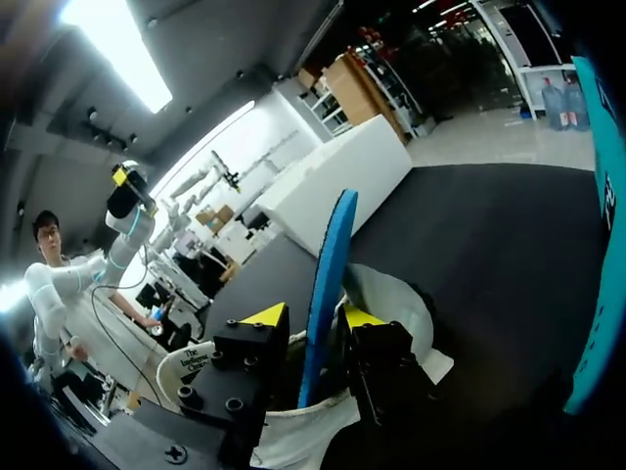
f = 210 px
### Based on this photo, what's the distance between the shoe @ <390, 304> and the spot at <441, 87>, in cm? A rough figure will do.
474 cm

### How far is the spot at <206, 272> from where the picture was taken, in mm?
3742 mm

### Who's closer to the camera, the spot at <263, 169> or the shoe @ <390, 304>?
The shoe @ <390, 304>

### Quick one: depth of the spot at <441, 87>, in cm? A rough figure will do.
285 cm

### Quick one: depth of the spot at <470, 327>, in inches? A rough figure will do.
5 in

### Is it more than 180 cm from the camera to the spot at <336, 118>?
Yes

